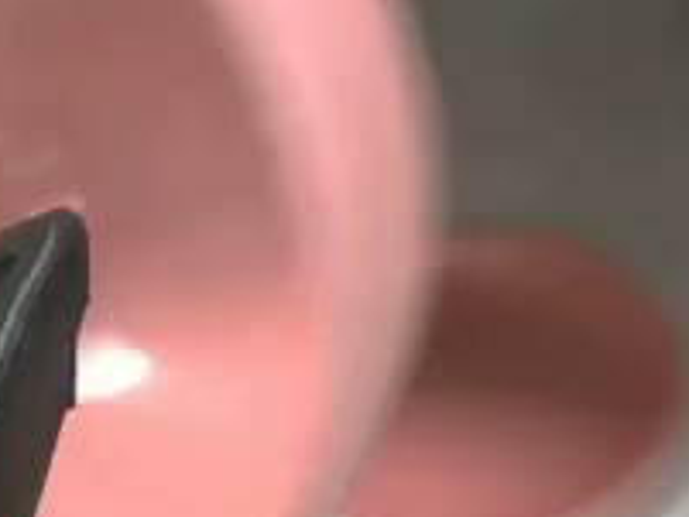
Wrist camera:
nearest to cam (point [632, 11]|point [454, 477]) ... point [454, 477]
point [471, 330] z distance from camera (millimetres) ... 465
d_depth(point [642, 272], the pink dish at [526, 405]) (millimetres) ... 69
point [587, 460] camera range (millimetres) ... 416
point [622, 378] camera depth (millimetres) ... 444
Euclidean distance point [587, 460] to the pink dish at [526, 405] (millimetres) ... 35
